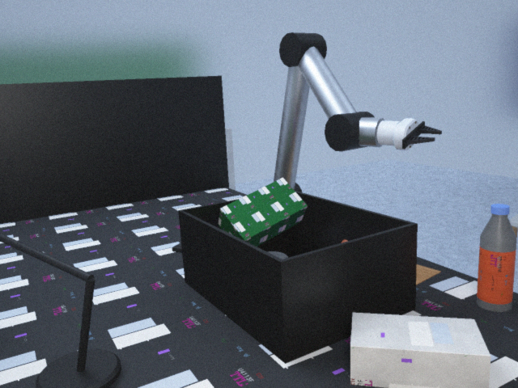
The bottle at x=497, y=262 has a depth from the camera of 84.6 cm.
The box at x=418, y=352 has a depth from the camera of 64.6 cm.
Measured from the camera, the closer of the spot at x=206, y=210 and the spot at x=258, y=384 is the spot at x=258, y=384.
The spot at x=367, y=181 has a depth from the camera of 561.7 cm.
The actual distance between the bottle at x=497, y=262 and the box at x=418, y=352 is close to 30.6 cm.
The spot at x=401, y=259 has a depth from the camera of 84.6 cm.
Between the spot at x=163, y=317 and the spot at x=114, y=384, the one that comes first in depth is the spot at x=114, y=384.
distance from the spot at x=258, y=384 to the spot at x=163, y=317 is roughly 29.0 cm
